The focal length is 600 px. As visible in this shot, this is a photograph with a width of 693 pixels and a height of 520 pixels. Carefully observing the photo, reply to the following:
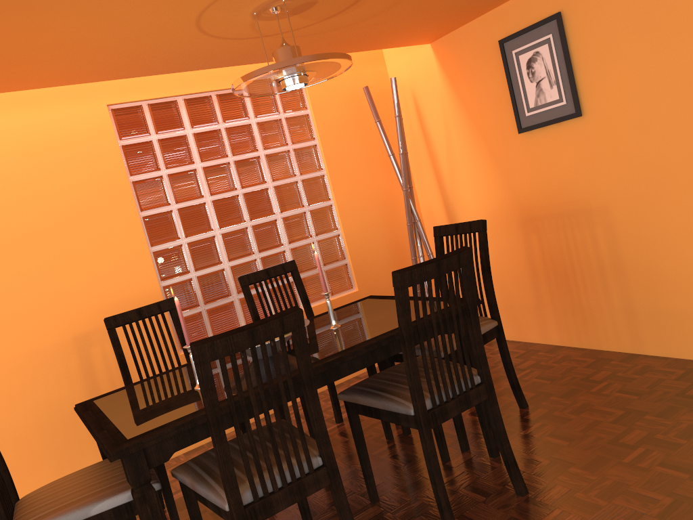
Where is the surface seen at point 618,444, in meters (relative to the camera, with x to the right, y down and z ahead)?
(0.91, 0.62, 2.01)

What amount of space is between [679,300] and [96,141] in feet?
8.77

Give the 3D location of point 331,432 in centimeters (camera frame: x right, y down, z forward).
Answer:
(-7, 79, 274)

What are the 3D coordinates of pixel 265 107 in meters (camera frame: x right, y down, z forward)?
(-0.44, -0.83, 3.26)

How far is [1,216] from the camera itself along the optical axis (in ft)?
8.50

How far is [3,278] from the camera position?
2.59m

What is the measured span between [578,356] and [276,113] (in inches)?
79.0

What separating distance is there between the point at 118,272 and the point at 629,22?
8.04 ft

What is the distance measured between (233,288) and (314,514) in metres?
1.38

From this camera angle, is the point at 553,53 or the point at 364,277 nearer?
the point at 553,53

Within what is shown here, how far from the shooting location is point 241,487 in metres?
1.46

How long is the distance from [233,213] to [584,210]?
1.73m

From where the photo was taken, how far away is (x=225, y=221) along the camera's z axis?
10.2ft

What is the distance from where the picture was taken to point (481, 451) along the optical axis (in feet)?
7.24

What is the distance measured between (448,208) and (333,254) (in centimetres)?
73

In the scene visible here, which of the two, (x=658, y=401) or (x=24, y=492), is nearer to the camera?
(x=658, y=401)

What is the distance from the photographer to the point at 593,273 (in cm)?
282

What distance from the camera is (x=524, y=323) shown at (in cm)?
329

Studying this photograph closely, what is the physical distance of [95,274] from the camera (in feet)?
9.12

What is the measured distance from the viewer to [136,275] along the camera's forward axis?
9.42ft

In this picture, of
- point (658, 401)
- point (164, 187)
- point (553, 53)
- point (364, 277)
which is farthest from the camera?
point (364, 277)

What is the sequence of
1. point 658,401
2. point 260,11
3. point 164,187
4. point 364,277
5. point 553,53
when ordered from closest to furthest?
point 260,11, point 658,401, point 553,53, point 164,187, point 364,277

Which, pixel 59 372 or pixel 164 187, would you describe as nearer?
pixel 59 372
